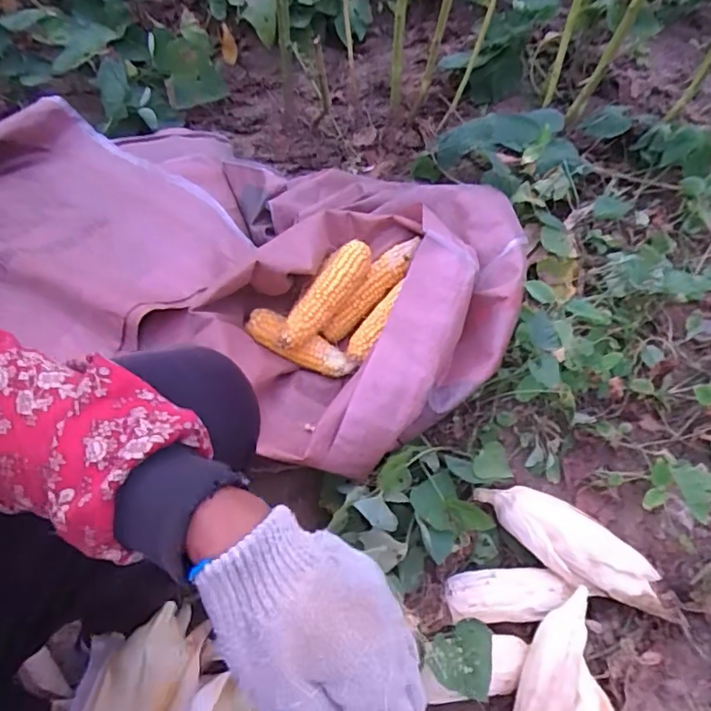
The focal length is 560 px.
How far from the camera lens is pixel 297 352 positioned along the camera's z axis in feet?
2.476

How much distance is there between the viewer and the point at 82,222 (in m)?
0.850

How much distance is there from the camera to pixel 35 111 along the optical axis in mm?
1017

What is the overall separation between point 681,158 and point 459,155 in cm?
39.9

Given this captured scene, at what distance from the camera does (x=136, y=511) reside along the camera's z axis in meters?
0.292

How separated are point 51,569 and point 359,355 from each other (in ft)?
1.402

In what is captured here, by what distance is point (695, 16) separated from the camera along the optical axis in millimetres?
1495

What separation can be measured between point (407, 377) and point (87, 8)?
123.8 centimetres

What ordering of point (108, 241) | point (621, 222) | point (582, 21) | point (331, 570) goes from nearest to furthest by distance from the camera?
1. point (331, 570)
2. point (108, 241)
3. point (621, 222)
4. point (582, 21)

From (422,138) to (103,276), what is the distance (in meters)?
0.789

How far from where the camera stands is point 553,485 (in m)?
0.756

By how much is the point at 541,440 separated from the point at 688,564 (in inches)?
9.43

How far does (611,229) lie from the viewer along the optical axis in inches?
40.63

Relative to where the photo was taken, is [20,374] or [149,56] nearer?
[20,374]

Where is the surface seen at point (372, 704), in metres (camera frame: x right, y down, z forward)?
(0.008, 0.160, 0.261)

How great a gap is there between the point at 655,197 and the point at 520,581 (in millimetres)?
793

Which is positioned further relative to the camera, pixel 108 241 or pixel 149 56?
pixel 149 56

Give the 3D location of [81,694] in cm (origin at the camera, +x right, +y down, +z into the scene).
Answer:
(-26.0, 32.1, 53.2)

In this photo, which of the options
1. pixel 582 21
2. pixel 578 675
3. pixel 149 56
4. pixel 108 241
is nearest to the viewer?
pixel 578 675

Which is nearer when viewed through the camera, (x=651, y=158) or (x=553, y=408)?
(x=553, y=408)

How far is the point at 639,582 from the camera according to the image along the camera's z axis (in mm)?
663

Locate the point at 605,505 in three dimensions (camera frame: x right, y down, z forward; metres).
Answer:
(0.332, 0.199, 0.758)

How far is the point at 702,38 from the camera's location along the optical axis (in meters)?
1.510
